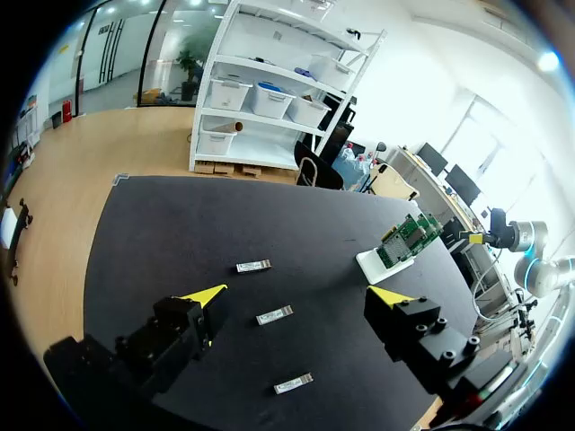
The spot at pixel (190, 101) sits 2198 millimetres from the camera.
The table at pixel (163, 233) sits 253 millimetres from the camera.
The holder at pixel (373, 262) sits 415 millimetres from the camera.
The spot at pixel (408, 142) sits 2624 millimetres from the camera.
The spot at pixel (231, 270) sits 272 millimetres from the camera.
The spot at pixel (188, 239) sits 271 millimetres from the camera.
